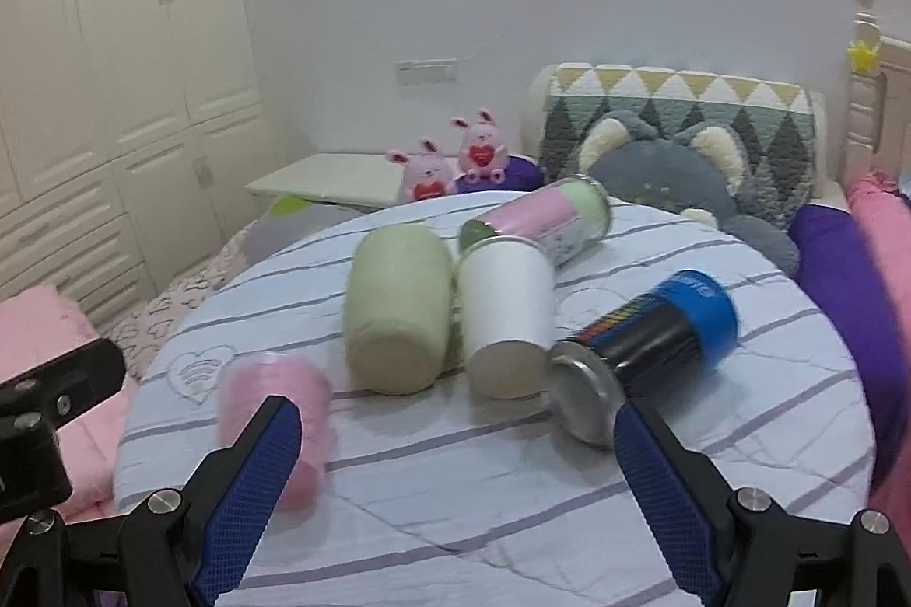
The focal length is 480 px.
Is the measured width of the green cup near x=396, y=309 above 3 centimeters?
A. No B. Yes
Answer:
B
Is the white paper cup near x=504, y=281 under 10 centimeters across?
A. Yes B. No
Answer:
A
From the green cup near x=396, y=309, in which camera directions and by how much does the white paper cup near x=504, y=281 lie? Left/right, up/down, forward/back please.
A. 6.6 centimeters left, then 1.7 centimeters up, then 1.1 centimeters forward B. 6.6 centimeters right, then 1.7 centimeters up, then 1.1 centimeters forward
Answer:
B
